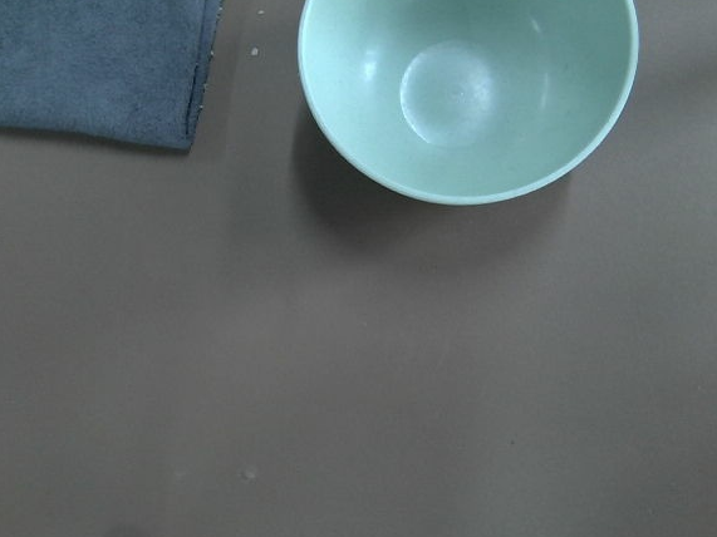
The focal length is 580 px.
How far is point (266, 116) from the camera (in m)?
0.297
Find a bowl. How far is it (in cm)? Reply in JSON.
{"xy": [463, 82], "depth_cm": 28.4}
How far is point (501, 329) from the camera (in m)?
0.274
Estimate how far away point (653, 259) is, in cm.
27.1
